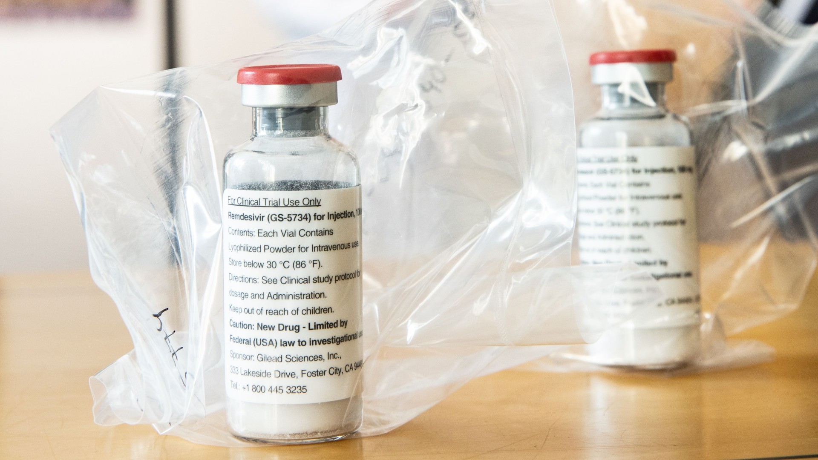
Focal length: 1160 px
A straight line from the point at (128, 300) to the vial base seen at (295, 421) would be 50 mm long.
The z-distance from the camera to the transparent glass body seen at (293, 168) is 245 mm.
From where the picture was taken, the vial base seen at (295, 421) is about 244 mm away.
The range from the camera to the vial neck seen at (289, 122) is 246 mm.
